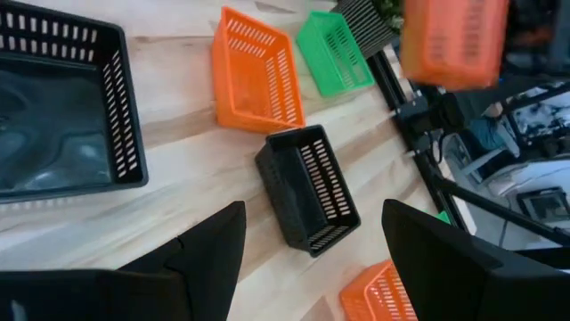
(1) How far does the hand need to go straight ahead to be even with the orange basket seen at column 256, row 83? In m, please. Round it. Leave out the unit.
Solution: 0.36
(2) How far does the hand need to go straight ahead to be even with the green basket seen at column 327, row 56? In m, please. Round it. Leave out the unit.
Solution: 0.44
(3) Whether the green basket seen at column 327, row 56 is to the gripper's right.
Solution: yes
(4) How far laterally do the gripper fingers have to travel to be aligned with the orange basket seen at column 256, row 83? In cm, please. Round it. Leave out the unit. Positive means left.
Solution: 6
